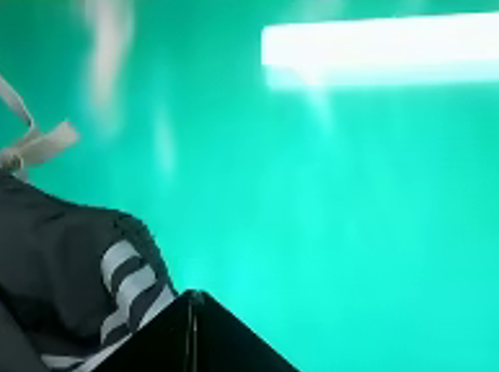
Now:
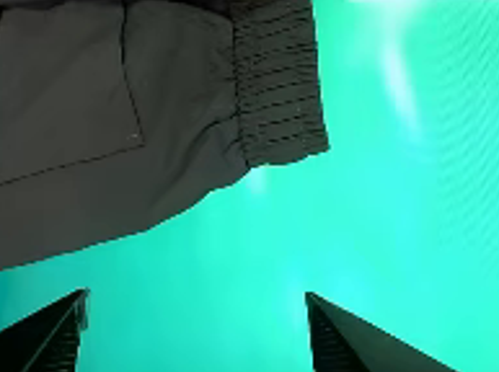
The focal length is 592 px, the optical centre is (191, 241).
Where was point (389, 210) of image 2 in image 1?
[290, 200]
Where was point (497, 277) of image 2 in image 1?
[386, 269]
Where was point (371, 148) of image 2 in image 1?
[277, 140]
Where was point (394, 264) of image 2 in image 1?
[292, 253]
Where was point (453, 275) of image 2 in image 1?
[346, 265]
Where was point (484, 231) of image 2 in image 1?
[376, 225]
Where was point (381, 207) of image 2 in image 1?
[283, 197]
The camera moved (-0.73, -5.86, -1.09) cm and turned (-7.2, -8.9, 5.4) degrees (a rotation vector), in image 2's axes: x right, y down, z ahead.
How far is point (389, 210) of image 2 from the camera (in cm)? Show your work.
Same point in image 1: (290, 200)
Lens distortion: small
With the camera's turn undone = (290, 200) rotated by (7.2, 8.9, -5.4) degrees = (382, 107)
Parallax in y = 107 - 210 = -103 px
Pixels from centre = 107 - 241 = -134 px
Depth = (focal length * move down - pixels from centre * move ahead) / parallax = (592 * (-5.86) - (-134) * (-1.09)) / (-103) = (-3469.12 - 146.06) / (-103) = -3615.18 / (-103) = 35.1 cm
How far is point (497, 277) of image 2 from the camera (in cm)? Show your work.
Same point in image 1: (386, 269)
Lens distortion: small
With the camera's turn undone = (386, 269) rotated by (7.2, 8.9, -5.4) degrees = (494, 169)
Parallax in y = 169 - 277 = -108 px
Pixels from centre = 169 - 241 = -72 px
Depth = (focal length * move down - pixels from centre * move ahead) / parallax = (592 * (-5.86) - (-72) * (-1.09)) / (-108) = (-3469.12 - 78.48) / (-108) = -3547.6 / (-108) = 32.8 cm
